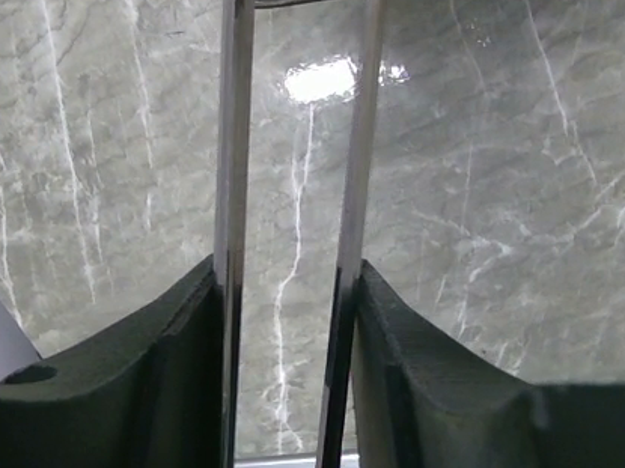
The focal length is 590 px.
Is it the spot at (x=189, y=265) or the spot at (x=26, y=75) that's farther from the camera?
The spot at (x=189, y=265)

What's the camera depth reading for the spot at (x=271, y=164)?
Around 0.246 metres

Find the depth of the spot at (x=538, y=372).
Around 0.288 metres

How far does the spot at (x=32, y=379) lie from the point of view of this shot?
Around 0.072 metres

Estimate the camera's range to the spot at (x=103, y=279).
Around 0.298 metres

Find the distance between the spot at (x=393, y=56) and the camera.
Around 0.212 metres

Estimate the real-world distance between the spot at (x=538, y=372) and the spot at (x=271, y=164).
Around 0.163 metres

What distance is there between the spot at (x=26, y=75) and the spot at (x=32, y=379)?
Around 0.206 metres

